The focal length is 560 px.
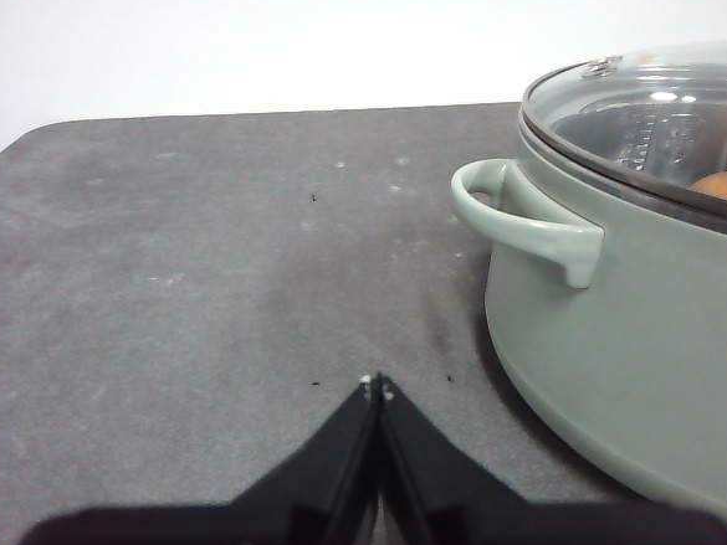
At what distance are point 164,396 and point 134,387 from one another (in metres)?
0.020

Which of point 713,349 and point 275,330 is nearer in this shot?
point 713,349

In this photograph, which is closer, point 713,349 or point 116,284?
point 713,349

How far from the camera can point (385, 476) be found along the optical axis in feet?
0.359

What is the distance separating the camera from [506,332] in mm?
266

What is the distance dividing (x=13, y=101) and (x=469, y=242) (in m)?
0.617

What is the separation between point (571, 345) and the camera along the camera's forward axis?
0.220m

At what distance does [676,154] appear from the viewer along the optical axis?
31.8 centimetres

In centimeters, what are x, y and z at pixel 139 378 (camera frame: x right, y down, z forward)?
(-12.4, 5.9, 31.6)

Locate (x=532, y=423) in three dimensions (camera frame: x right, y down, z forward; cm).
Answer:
(8.4, 7.5, 27.8)

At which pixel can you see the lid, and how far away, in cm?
[666, 102], 31.2 cm

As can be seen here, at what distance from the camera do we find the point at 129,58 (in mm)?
705

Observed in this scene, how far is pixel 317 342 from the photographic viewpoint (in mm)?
337

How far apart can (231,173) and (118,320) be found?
24.6 cm

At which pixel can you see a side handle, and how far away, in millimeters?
(517, 221), 195 millimeters

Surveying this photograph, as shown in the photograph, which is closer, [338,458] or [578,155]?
[338,458]

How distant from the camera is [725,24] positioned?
2.418 feet

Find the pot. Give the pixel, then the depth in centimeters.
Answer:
(641, 358), 19.4 centimeters

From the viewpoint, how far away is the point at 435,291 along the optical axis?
0.380 m

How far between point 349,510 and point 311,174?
496 mm
